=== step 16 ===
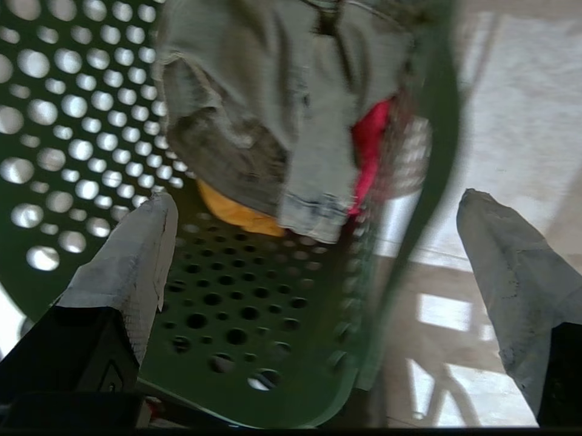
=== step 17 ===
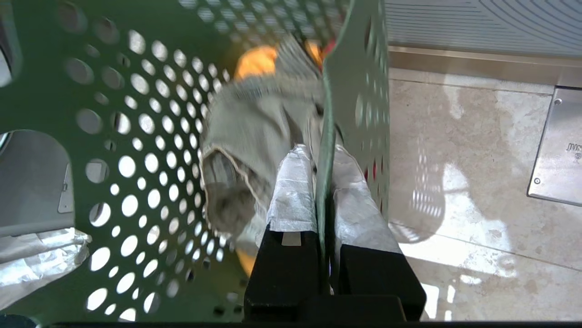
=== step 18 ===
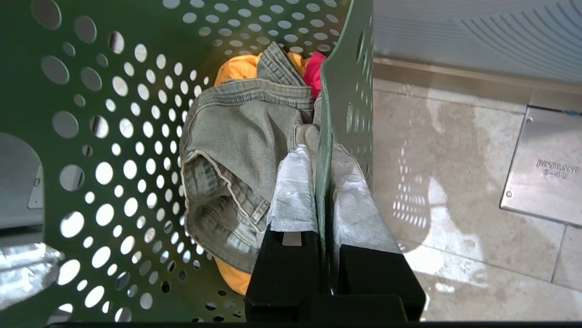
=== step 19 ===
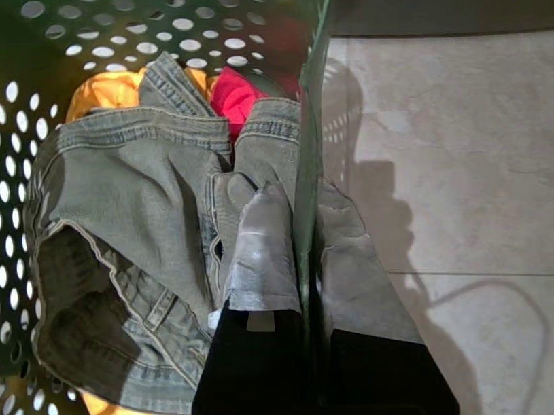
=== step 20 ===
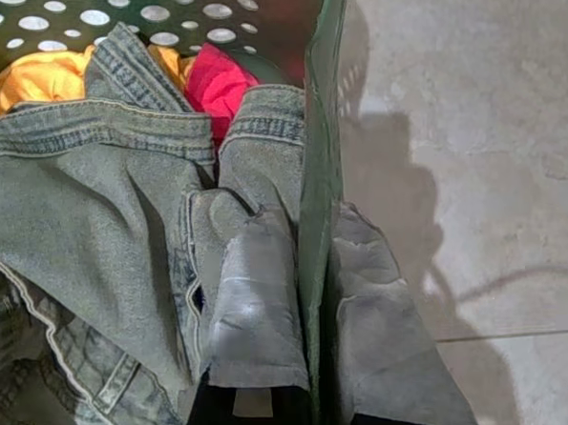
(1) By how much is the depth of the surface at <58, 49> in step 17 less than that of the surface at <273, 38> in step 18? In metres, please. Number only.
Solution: 0.12
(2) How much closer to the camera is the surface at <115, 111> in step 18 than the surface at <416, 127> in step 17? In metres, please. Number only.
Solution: 0.33
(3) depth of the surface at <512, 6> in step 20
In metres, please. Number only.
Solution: 0.69
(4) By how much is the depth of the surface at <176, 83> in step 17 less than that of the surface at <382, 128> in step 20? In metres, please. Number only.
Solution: 0.39
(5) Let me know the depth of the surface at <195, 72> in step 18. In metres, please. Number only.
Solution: 0.32
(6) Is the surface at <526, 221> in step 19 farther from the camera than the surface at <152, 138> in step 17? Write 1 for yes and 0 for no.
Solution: 1
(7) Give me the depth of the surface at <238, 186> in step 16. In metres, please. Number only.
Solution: 0.44
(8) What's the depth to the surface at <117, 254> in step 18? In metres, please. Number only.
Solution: 0.25
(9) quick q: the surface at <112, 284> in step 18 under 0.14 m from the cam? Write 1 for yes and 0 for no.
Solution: 0
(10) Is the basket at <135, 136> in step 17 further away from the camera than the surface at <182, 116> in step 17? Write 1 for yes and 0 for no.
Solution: 0
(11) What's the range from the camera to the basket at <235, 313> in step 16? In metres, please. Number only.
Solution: 0.37
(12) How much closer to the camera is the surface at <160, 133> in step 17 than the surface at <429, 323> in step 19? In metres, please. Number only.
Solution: 0.47
